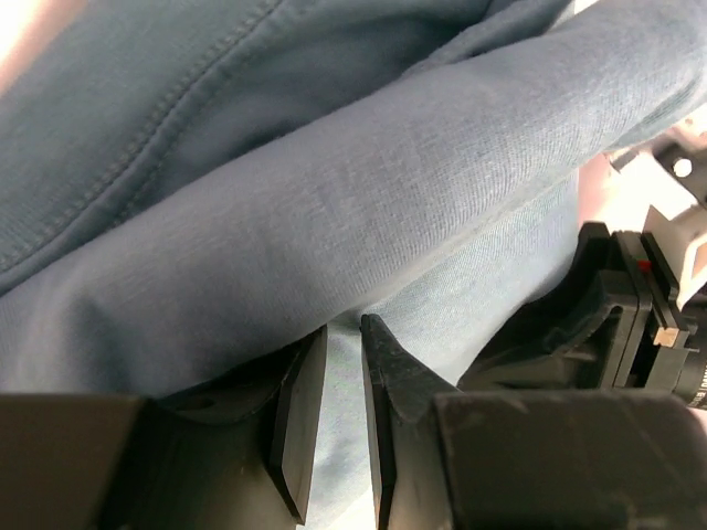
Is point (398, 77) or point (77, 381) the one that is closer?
point (77, 381)

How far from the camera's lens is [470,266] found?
155 millimetres

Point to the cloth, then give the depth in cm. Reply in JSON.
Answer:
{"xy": [365, 211], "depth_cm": 10.1}

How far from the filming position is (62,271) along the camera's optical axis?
0.097 metres

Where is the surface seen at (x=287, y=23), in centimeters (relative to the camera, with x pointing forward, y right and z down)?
(9.8, -1.6, -5.7)

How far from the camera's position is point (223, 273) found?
0.316 feet

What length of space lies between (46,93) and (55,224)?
0.028m

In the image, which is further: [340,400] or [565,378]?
[565,378]

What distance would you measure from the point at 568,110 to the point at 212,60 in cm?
8.6

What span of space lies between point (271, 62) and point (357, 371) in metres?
0.101

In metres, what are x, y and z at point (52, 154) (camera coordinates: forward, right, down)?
(0.091, -0.065, -0.025)

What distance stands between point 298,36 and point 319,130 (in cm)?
2.3

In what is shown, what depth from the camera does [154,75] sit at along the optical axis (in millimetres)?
93

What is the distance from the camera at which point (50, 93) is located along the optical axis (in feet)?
0.284

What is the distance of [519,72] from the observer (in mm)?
110

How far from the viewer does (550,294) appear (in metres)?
0.223

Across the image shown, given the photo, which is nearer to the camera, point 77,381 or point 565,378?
point 77,381

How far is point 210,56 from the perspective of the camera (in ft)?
0.311
